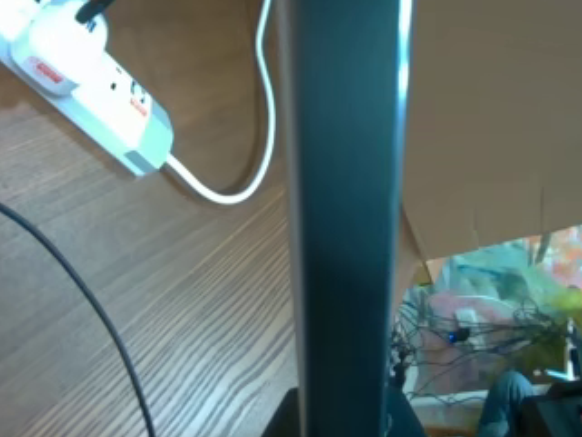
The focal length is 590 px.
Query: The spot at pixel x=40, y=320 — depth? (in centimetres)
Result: Depth: 41.9 centimetres.
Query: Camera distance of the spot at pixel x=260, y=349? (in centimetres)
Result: I'd estimate 60.9 centimetres.
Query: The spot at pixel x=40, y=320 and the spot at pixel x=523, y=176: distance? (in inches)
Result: Just about 28.8 inches.
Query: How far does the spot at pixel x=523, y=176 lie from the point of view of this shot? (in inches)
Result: Estimated at 35.3 inches.
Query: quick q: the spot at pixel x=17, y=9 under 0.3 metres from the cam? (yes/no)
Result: no
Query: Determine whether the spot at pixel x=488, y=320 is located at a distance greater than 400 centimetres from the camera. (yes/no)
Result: no
